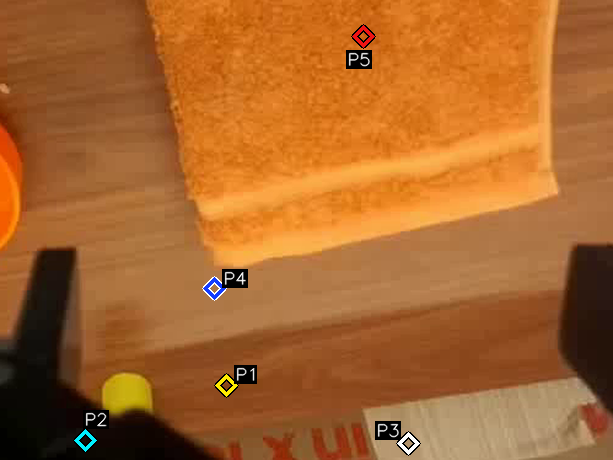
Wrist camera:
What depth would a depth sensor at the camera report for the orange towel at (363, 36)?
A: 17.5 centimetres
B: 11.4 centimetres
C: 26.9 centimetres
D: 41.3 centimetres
D: 41.3 centimetres
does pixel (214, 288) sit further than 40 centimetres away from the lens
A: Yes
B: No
A: Yes
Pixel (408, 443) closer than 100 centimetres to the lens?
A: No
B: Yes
B: Yes
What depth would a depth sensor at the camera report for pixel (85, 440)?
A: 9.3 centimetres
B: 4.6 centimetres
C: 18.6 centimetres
A: 9.3 centimetres
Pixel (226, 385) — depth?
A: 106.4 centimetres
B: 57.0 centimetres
B: 57.0 centimetres
